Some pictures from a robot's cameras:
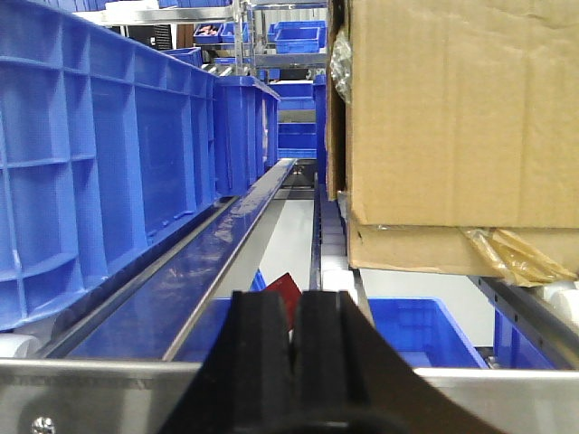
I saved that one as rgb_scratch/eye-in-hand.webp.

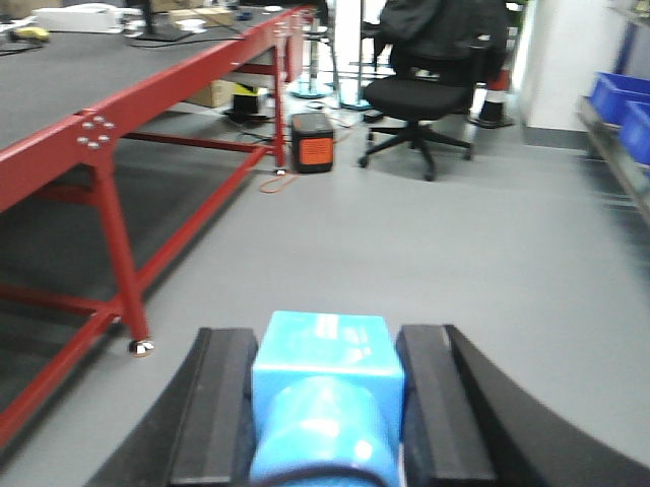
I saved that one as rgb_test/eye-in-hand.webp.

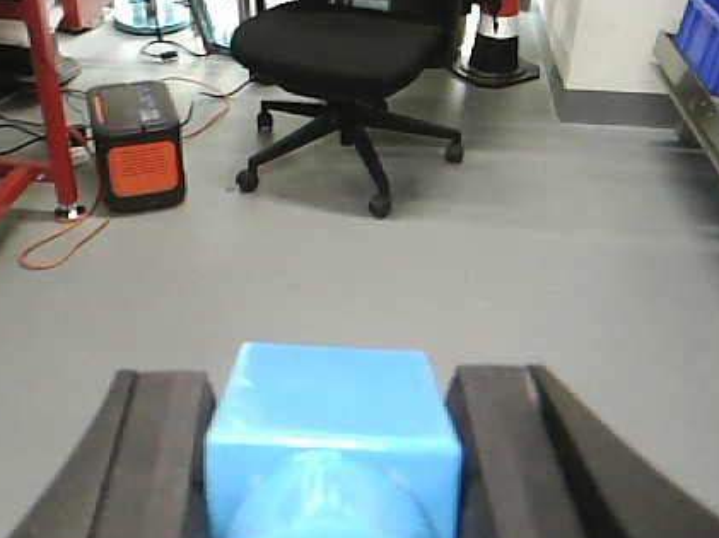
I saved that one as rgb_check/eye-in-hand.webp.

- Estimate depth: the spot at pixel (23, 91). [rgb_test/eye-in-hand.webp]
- 1379 mm
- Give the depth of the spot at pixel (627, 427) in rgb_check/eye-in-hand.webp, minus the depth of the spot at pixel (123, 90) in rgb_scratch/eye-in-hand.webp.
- 1306 mm
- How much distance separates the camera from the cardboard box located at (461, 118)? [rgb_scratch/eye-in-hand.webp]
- 277 mm
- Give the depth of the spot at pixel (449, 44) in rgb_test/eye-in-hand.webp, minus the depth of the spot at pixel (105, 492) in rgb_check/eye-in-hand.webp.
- 2597 mm
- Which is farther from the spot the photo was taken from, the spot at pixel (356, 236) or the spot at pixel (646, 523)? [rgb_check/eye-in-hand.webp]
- The spot at pixel (356, 236)
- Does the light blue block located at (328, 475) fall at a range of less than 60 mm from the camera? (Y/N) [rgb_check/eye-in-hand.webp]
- N
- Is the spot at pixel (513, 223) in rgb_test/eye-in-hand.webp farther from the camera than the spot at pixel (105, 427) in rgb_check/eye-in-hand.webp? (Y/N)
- Y
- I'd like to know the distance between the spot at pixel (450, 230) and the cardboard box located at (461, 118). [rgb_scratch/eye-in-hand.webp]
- 72 mm
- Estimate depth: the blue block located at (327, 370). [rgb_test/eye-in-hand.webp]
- 95 mm
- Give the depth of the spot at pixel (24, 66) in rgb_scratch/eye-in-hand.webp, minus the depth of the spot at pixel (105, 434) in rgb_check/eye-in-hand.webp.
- 124 mm
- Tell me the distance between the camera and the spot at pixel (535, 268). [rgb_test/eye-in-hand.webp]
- 2010 mm
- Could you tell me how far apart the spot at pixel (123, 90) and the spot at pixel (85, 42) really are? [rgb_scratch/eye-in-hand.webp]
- 57 mm
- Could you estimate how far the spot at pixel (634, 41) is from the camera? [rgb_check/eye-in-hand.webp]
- 2479 mm
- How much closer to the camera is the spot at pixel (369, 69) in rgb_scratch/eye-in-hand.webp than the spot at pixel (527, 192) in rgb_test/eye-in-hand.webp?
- 2283 mm
